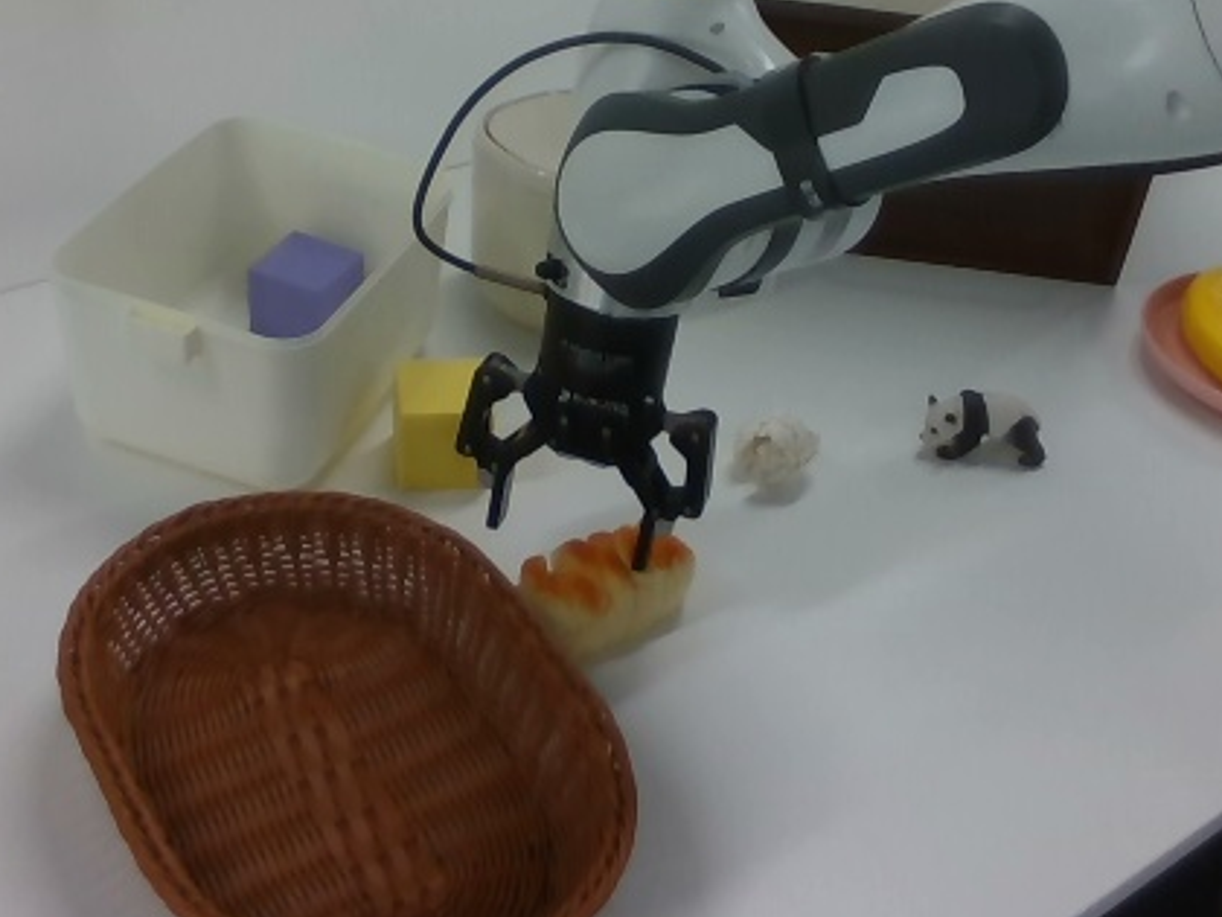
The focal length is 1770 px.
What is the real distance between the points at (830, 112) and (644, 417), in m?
0.311
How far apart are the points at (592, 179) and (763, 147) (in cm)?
8.8
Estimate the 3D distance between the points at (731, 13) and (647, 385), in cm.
21.7
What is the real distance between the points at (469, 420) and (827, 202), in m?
0.350
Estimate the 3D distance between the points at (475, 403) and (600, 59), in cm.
22.9
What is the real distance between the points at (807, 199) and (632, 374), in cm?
24.7
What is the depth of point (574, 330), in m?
0.963
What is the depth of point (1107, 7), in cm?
68.0
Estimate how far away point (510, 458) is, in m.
1.030
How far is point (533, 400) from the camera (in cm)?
101.4
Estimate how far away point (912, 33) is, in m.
0.708
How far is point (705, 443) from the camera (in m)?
0.992
